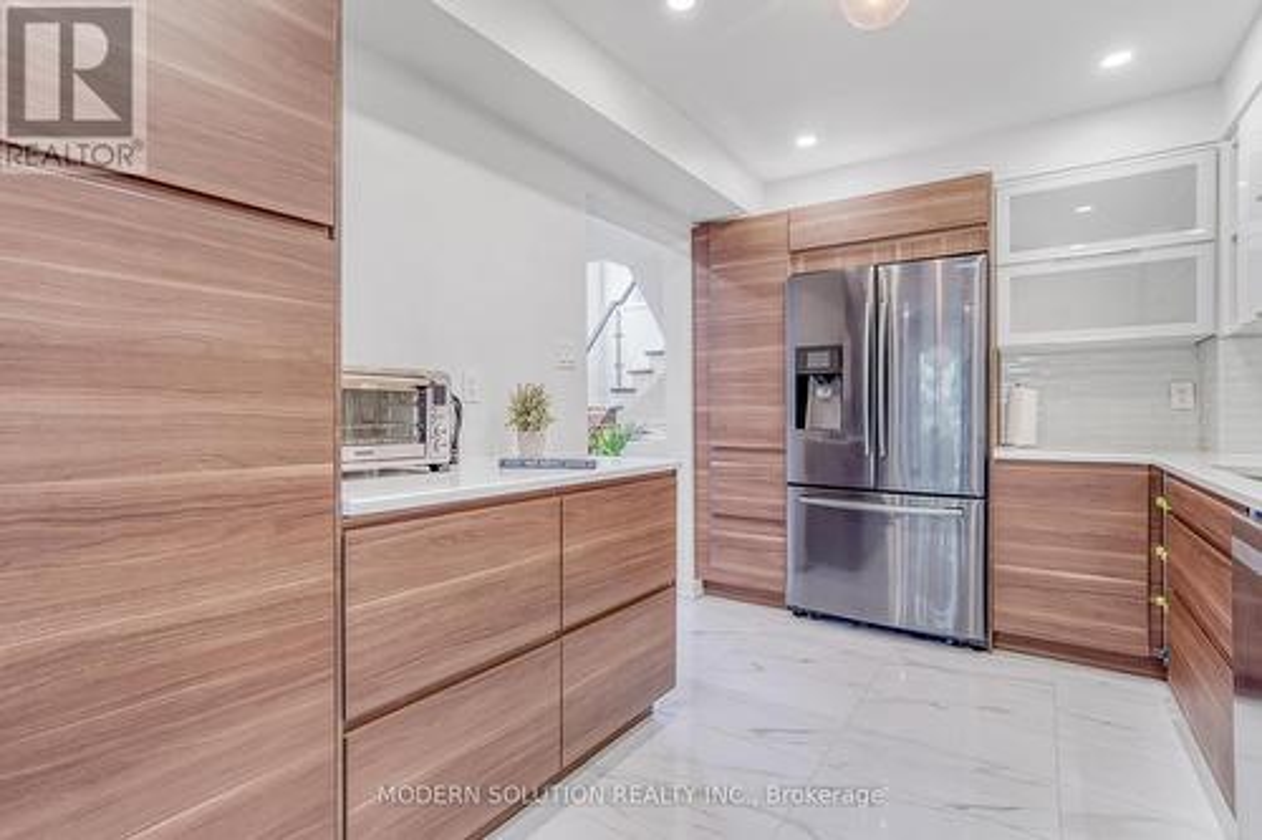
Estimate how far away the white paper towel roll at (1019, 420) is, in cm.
314.5
